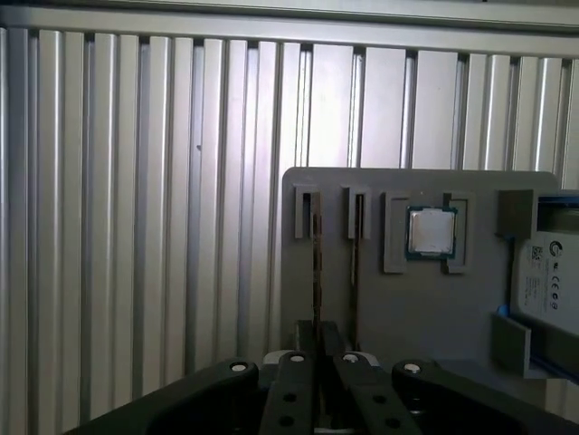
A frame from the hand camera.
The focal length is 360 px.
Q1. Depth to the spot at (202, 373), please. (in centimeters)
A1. roughly 10.0cm

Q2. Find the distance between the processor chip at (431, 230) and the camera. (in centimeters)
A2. roughly 25.2cm

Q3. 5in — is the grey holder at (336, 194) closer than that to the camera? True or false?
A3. false

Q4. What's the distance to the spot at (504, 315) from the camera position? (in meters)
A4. roughly 0.264m

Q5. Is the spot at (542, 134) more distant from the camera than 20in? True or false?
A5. false

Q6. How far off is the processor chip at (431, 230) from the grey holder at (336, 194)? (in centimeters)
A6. roughly 7.2cm

